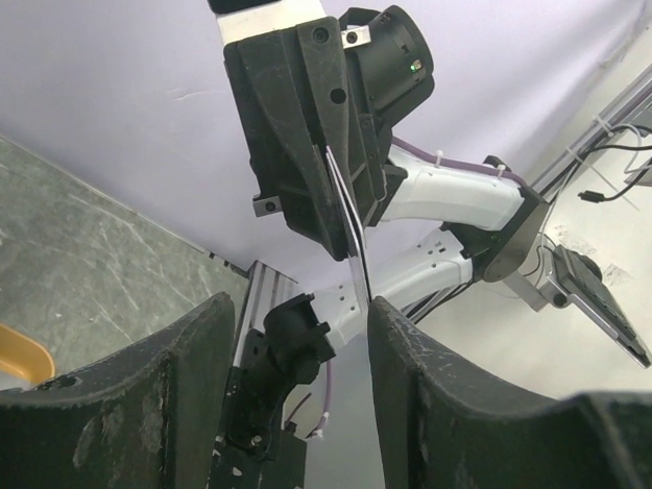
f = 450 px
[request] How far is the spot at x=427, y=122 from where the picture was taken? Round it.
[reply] ~75cm.
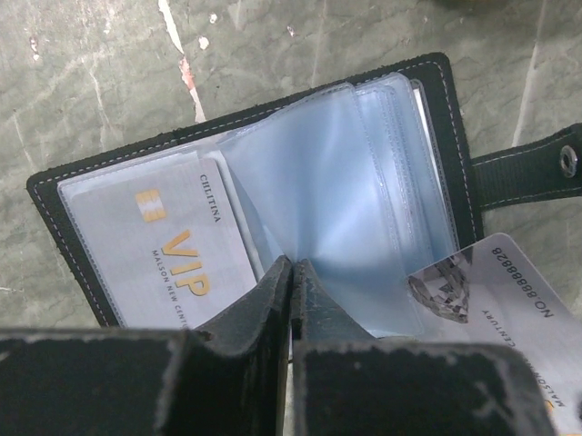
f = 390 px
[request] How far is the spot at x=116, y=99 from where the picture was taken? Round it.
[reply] ~14cm.
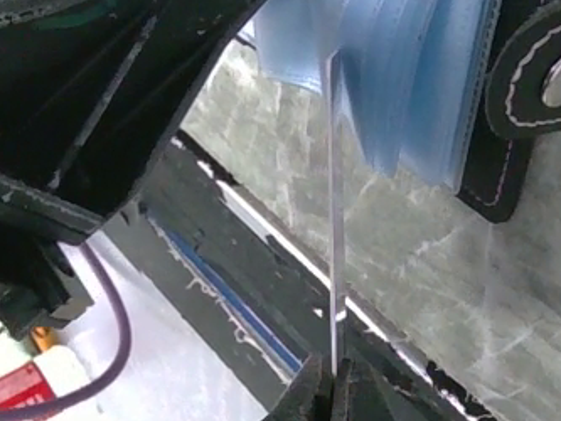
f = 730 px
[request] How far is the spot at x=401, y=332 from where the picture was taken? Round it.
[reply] ~22cm.
